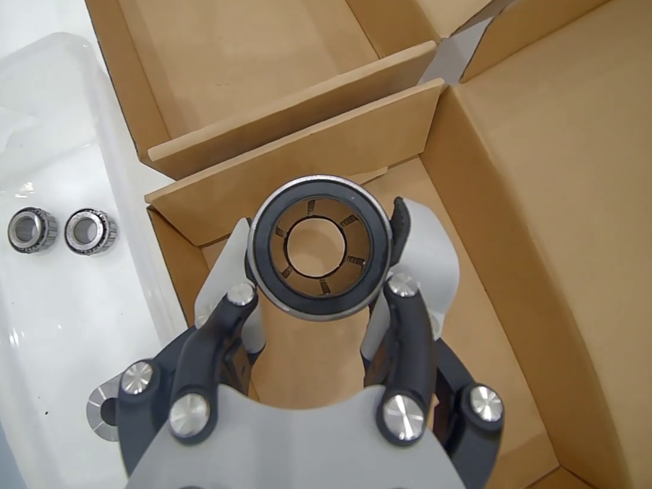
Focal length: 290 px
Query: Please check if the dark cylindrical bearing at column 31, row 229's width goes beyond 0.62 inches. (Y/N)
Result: Y
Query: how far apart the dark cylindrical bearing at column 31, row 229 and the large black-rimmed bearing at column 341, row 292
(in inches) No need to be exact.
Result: I'd say 11 inches.
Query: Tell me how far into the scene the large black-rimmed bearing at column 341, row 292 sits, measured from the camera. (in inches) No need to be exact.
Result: Somewhere near 4 inches.
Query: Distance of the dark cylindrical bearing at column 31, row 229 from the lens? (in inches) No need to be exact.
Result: Looks like 9 inches.
